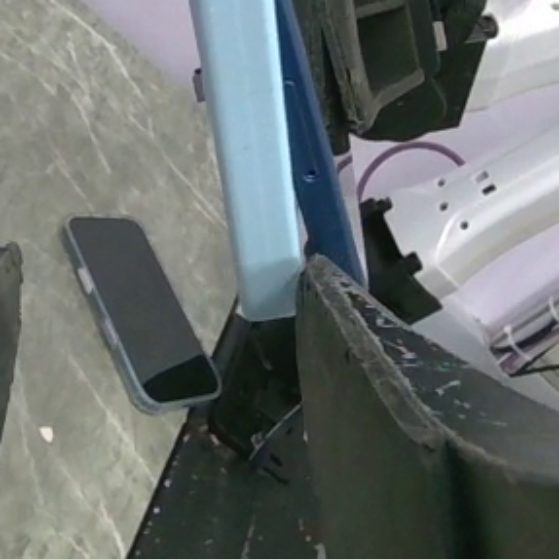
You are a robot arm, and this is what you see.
(1) how long the phone near 162,363 is? Tell me briefly.
Solution: close to 14.8 centimeters
